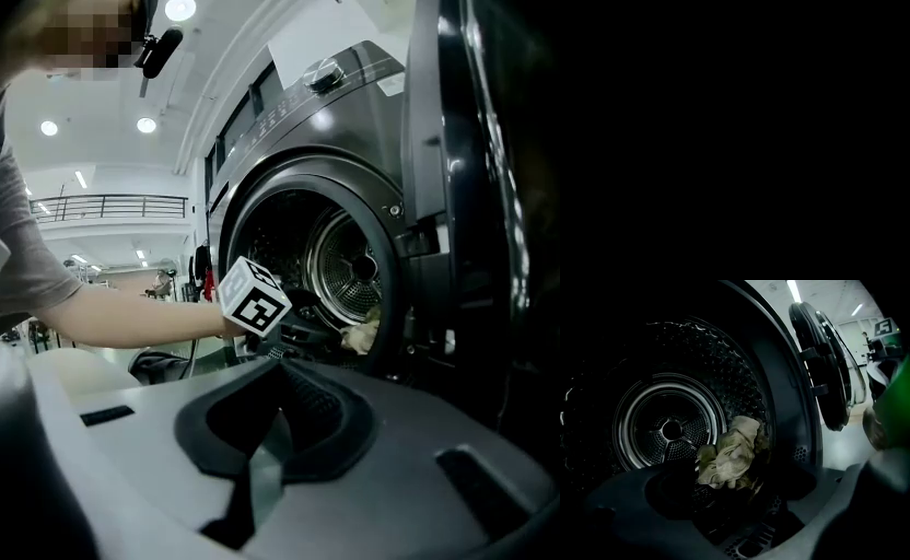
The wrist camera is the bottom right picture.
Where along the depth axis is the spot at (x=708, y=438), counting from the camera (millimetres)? roughly 467 mm
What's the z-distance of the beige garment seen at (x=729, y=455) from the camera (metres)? roughly 0.241 m
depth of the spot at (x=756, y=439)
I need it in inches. roughly 11.2 in
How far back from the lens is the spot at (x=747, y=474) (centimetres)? roughly 21.4 cm
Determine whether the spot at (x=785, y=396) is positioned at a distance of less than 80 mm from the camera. no
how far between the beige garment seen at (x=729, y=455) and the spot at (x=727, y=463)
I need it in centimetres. roughly 3.0 cm
